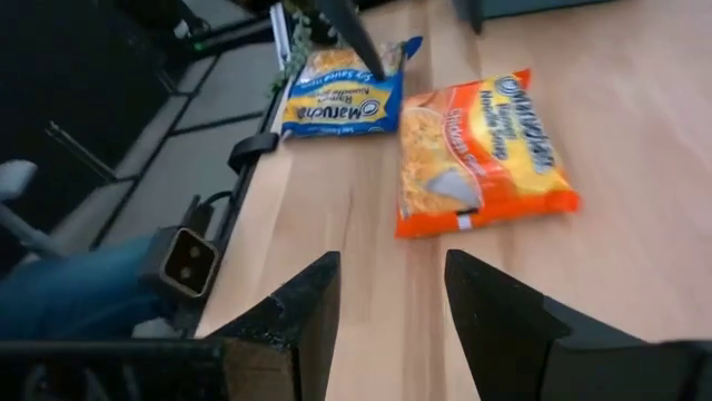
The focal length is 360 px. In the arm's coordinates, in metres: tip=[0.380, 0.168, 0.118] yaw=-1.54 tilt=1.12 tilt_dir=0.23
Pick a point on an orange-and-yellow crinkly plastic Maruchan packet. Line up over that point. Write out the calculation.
Orange-and-yellow crinkly plastic Maruchan packet: pixel (483, 176)
Spot straight below the gripper: (461, 373)
Gap right in the image ≈ 0.038 m
Gap up in the image ≈ 0.108 m
Image right, in the arm's axes = (cos(yaw), sin(yaw)) = (cos(-1.54), sin(-1.54)) = (0.031, -1.000)
Image up, in the arm's axes = (-sin(yaw), cos(yaw)) = (1.000, 0.031)
Move = gap right · image right + gap up · image up = 0.038 · (0.031, -1.000) + 0.108 · (1.000, 0.031) = (0.109, -0.035) m
New position = tip + move = (0.380, 0.168) + (0.109, -0.035) = (0.489, 0.133) m
Distance to move = √(0.109² + (-0.035)²) = 0.114 m
Lined up to begin with (within 0.02 m)? 0.114 ≥ 0.02, so no
